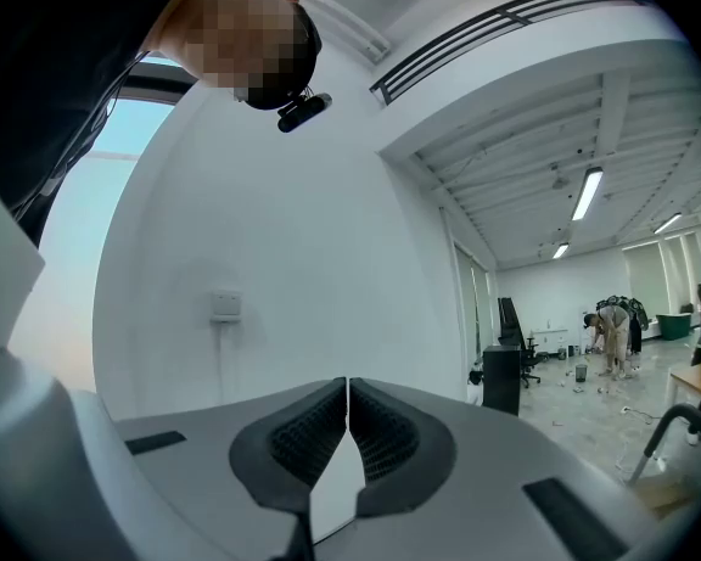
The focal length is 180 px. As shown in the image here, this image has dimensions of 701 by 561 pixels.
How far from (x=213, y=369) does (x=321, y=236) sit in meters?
0.595

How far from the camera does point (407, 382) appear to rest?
93.0 cm

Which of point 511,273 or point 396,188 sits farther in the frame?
point 511,273

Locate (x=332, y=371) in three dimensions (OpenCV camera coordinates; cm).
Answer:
(-6.6, 34.4, 64.3)

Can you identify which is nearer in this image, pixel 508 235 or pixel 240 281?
pixel 240 281

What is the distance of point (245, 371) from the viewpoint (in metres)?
0.452

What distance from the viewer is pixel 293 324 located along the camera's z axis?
58.5 centimetres

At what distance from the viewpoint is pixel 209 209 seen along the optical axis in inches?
18.35

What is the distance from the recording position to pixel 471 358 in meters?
2.524

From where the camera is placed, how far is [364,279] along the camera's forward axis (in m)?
0.848

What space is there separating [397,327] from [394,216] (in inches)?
28.01

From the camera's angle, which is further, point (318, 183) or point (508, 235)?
point (508, 235)

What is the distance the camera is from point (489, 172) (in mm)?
1531

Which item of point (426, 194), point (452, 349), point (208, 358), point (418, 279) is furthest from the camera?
point (426, 194)

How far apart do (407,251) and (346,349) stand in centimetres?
77.0

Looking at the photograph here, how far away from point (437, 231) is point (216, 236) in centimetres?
176.6

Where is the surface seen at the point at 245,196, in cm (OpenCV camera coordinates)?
(-35.6, -28.9, 54.6)

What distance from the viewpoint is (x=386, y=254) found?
3.287ft

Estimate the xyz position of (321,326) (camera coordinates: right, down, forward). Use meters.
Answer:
(-0.105, 0.170, 0.654)

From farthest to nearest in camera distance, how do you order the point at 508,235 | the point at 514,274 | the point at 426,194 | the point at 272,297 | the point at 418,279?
the point at 514,274, the point at 508,235, the point at 426,194, the point at 418,279, the point at 272,297

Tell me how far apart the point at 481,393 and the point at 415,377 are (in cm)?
194.5

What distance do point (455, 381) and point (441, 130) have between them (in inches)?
79.64

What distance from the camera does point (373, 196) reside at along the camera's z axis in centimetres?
103.1
